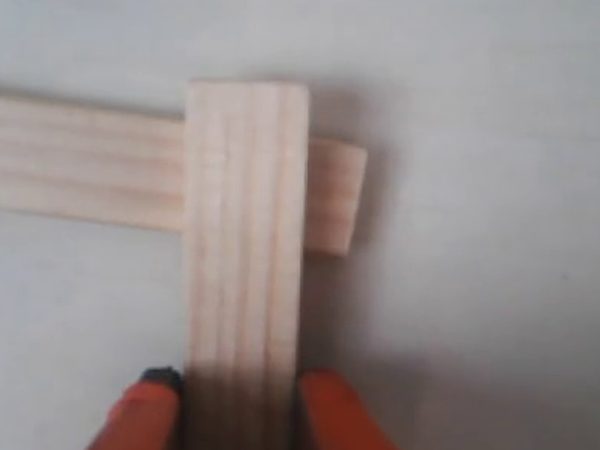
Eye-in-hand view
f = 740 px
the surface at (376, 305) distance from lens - 12.5 cm
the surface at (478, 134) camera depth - 12.1 cm
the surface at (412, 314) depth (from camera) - 12.6 cm
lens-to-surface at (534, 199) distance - 12.3 cm
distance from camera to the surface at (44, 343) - 12.3 cm
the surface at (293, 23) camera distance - 11.6 cm
